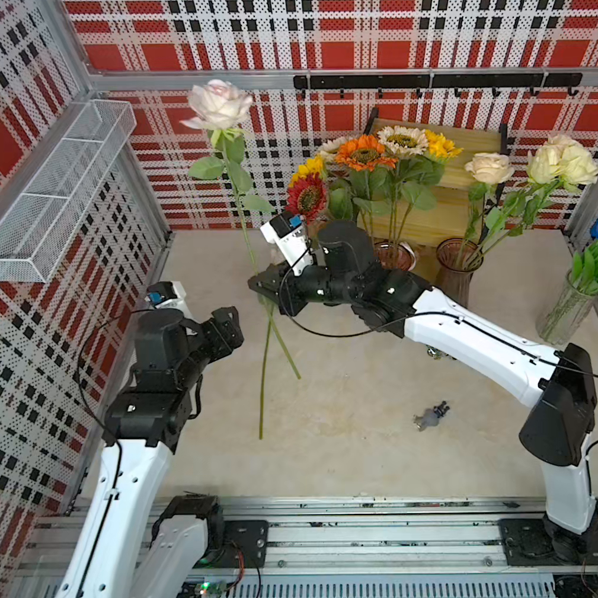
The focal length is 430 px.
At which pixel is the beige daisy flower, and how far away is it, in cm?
(408, 144), 74.9 cm
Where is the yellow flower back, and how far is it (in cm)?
(315, 163), 75.4 cm
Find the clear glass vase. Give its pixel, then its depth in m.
(575, 307), 0.903 m
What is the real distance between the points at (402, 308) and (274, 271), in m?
0.214
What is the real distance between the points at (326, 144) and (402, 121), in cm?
25.9
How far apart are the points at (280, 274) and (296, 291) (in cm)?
3.5
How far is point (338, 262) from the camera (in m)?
0.575
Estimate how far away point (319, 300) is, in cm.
64.4
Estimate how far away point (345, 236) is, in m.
0.570
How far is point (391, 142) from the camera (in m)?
0.746
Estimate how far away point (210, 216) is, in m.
1.268
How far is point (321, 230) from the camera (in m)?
0.593
